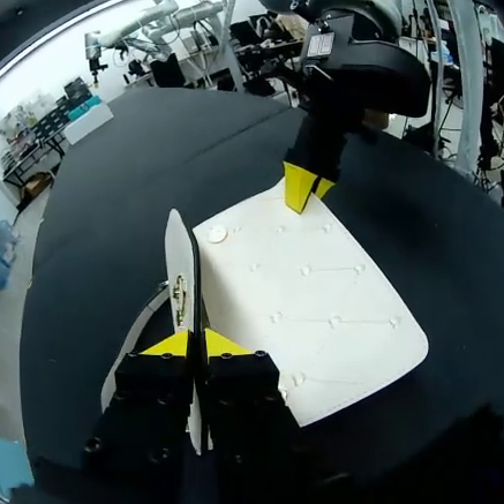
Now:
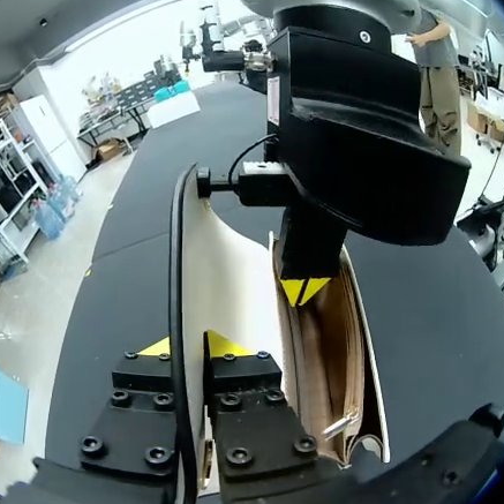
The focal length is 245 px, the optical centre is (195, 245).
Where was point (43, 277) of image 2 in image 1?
[3, 330]
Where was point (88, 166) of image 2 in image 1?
[19, 207]
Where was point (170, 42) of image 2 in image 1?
[77, 65]
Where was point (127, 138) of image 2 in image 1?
[51, 170]
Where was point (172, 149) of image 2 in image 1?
[92, 155]
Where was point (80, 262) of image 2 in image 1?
hidden
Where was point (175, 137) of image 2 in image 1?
[93, 145]
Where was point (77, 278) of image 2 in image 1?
hidden
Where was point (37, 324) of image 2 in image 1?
[10, 376]
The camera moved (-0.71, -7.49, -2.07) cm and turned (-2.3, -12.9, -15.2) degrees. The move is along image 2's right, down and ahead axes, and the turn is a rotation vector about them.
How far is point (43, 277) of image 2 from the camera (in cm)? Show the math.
In image 1: (3, 330)
Lens distortion: too large to triangulate
Estimated depth ≈ 231.6 cm
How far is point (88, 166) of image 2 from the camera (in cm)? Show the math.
In image 1: (19, 207)
Lens distortion: too large to triangulate
Estimated depth ≈ 468.8 cm
